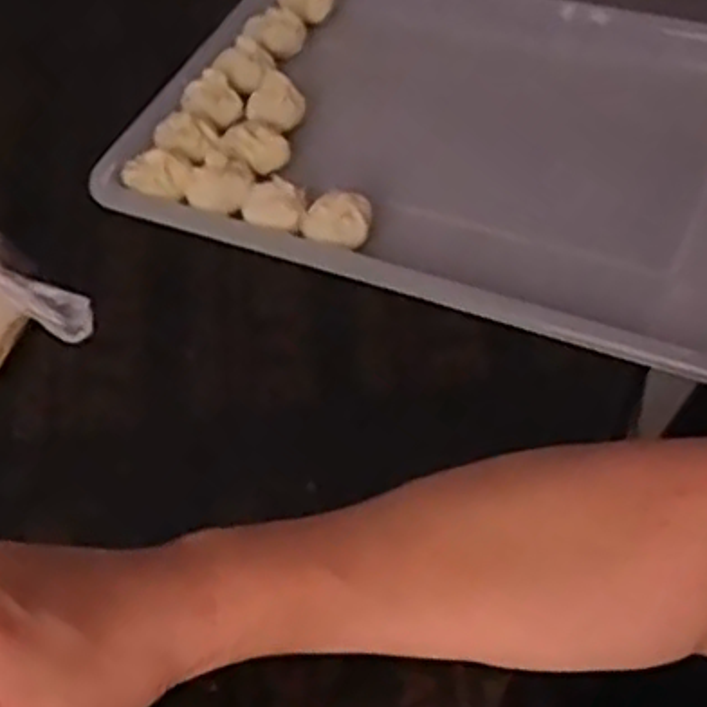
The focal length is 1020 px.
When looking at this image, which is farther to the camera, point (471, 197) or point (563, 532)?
point (471, 197)

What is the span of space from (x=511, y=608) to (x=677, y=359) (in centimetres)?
14.5

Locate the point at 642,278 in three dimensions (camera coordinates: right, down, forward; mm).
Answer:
(139, -36, 488)

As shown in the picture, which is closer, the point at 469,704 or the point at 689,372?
the point at 469,704

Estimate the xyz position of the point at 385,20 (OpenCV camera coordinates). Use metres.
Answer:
(0.019, -0.196, 0.611)

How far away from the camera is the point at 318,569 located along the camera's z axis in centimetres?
34.7

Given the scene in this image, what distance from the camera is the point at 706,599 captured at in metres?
0.35

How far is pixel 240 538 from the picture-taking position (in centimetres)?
36.2

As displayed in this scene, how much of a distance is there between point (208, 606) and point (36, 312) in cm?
21.4

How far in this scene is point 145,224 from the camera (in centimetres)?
53.2

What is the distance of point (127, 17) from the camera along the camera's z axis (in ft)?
2.17

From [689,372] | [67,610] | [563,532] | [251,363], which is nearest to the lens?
[67,610]

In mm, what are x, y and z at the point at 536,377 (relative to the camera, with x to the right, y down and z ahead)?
(82, 11, 453)

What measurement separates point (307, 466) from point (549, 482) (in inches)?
4.79

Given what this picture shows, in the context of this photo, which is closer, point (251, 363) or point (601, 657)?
point (601, 657)

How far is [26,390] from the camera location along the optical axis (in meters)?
0.49

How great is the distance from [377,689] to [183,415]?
0.16 m

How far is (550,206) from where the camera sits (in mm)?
522

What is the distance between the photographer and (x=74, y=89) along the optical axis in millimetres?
612

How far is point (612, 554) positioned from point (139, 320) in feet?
0.87

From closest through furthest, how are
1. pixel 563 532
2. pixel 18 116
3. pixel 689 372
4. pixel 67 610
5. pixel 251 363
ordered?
pixel 67 610 → pixel 563 532 → pixel 689 372 → pixel 251 363 → pixel 18 116

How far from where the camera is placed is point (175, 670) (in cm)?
33.4

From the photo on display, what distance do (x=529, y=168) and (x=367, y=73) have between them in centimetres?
10.9
